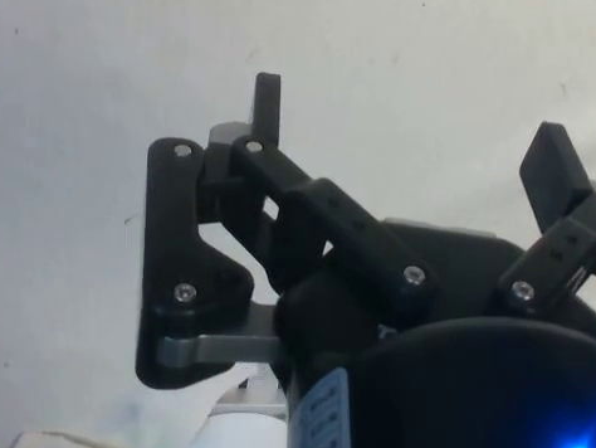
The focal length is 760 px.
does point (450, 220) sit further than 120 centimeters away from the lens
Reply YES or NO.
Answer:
NO
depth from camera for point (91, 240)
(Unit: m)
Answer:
0.623 meters
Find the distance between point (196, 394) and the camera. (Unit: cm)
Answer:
75.3 centimeters
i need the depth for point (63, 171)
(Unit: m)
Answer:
0.576 meters
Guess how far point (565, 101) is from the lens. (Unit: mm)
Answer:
570 millimeters
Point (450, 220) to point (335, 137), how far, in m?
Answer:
0.134 meters
